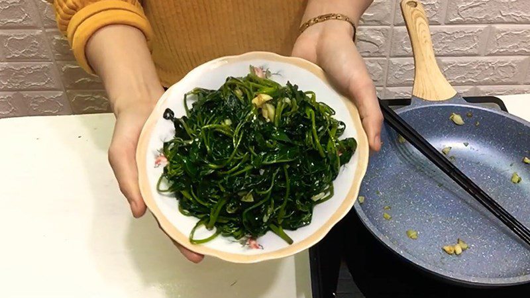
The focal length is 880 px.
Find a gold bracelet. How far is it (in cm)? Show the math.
Position in the image: (327, 18)
Edges: (300, 26), (352, 21)
Size in pixels = √((352 − 300)² + (26 − 21)²) = 52 px
Actual size ≈ 5.9 cm
Depth = focal length × actual size / size in pixels = 880 × 5.9 / 52 = 99.8 cm
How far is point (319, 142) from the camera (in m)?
0.876
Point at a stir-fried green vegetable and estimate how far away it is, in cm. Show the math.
Position in the image: (254, 158)
Edges: (160, 178), (353, 138)
Size in pixels = √((353 − 160)² + (178 − 138)²) = 197 px
Actual size ≈ 19.5 cm
Depth = focal length × actual size / size in pixels = 880 × 19.5 / 197 = 87.1 cm
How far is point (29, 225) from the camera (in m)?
0.968
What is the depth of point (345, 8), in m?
1.020
